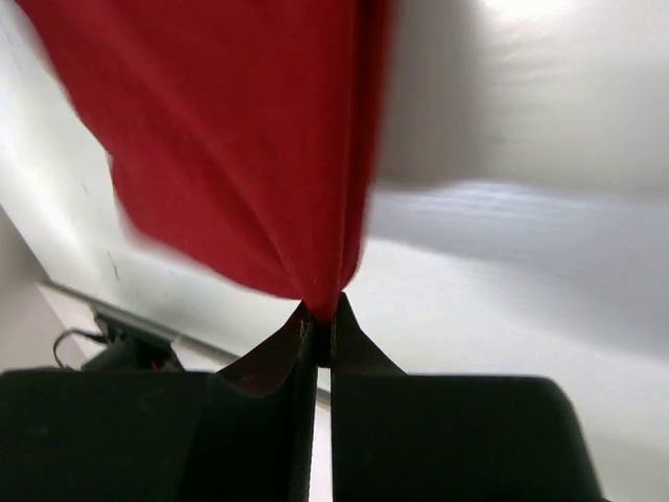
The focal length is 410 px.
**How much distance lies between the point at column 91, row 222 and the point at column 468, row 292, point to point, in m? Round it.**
0.39 meters.

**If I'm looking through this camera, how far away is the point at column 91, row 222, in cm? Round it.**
41 centimeters.

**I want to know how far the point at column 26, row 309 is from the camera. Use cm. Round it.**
66 centimeters.

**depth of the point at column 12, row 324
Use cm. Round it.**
65 centimeters.

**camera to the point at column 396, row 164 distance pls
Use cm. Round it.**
18 centimeters.

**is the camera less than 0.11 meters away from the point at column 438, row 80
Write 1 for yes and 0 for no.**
0

